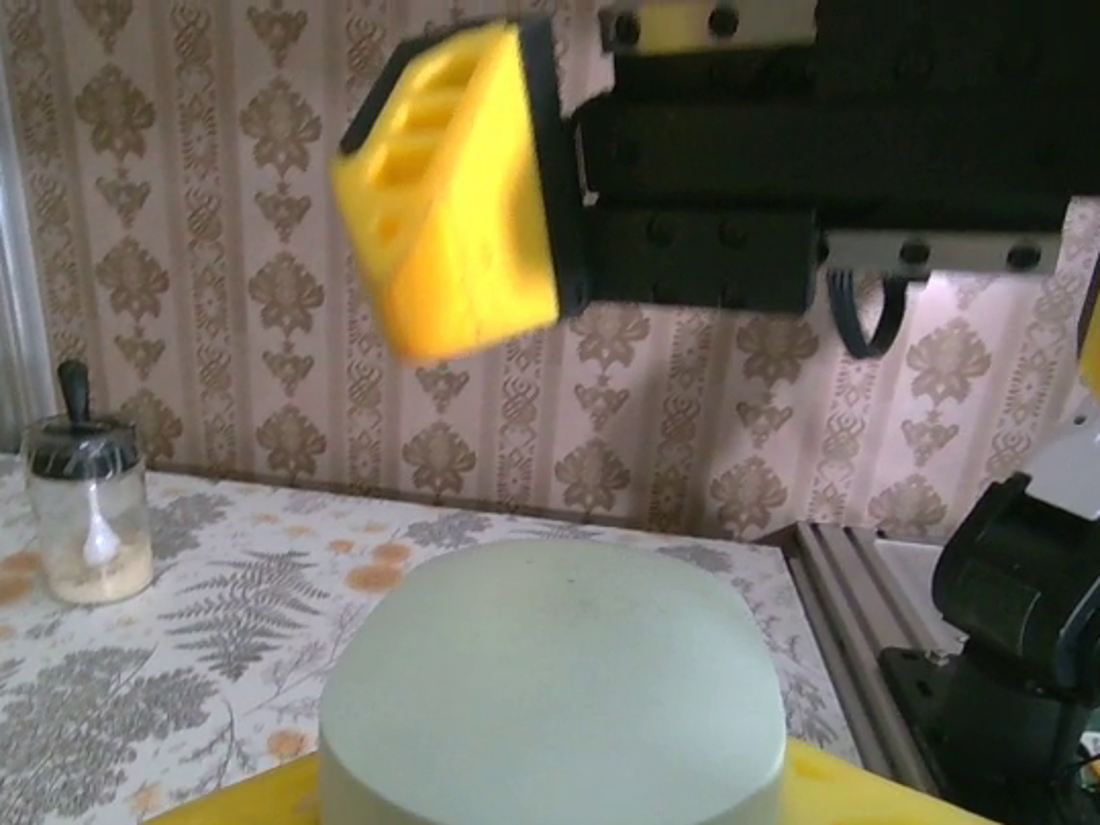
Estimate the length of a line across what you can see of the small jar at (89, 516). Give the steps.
True size ≈ 15.3 cm
Edge pixels: (73, 359), (98, 603)
Size in pixels = √((98 − 73)² + (603 − 359)²) = 245 px
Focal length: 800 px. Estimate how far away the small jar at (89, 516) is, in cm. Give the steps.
Distance from the camera = focal length × true size ÷ size in pixels = 800 × 15.3 ÷ 245 = 50.0 cm
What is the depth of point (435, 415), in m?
0.716
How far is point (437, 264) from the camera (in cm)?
12.4
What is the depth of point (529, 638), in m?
0.070
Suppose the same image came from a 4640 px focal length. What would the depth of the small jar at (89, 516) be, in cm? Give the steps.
Distance from the camera = focal length × true size ÷ size in pixels = 4640 × 15.3 ÷ 245 = 289.8 cm
